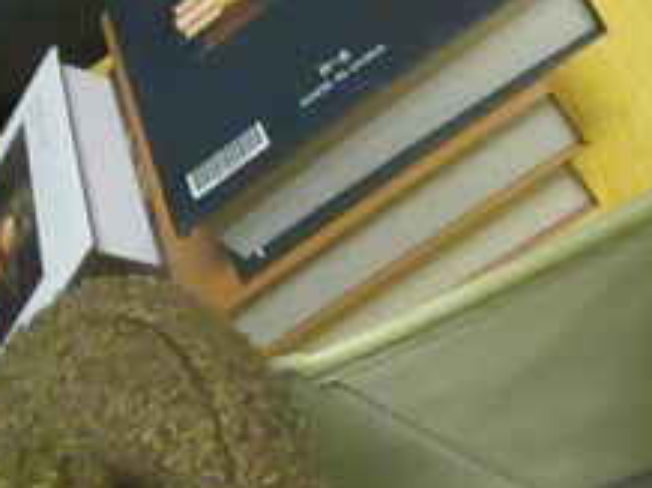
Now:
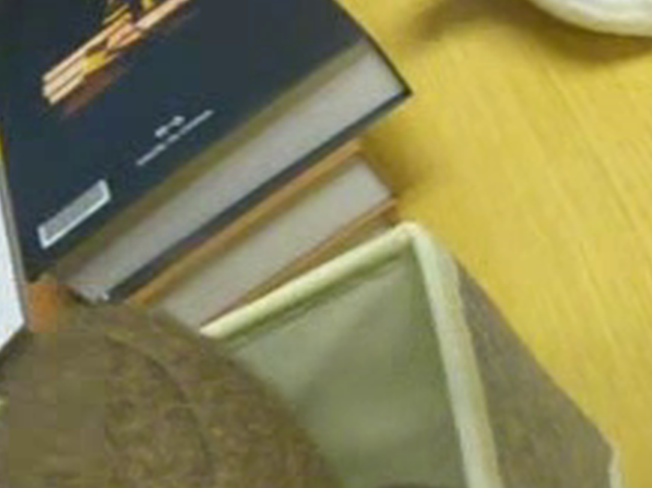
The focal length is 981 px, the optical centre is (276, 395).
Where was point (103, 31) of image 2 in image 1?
out of view
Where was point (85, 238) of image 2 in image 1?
[241, 188]
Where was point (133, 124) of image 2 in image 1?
[288, 61]
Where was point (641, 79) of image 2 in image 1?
out of view
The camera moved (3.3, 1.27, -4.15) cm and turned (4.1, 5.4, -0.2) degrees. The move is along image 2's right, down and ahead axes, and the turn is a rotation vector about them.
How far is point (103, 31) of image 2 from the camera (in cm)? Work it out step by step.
Match in image 1: out of view, so can't triangulate
Depth by eye ≈ 43.9 cm
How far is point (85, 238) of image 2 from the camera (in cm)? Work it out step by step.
Match in image 1: (241, 188)
Lens distortion: too large to triangulate
Depth by eye ≈ 37.3 cm
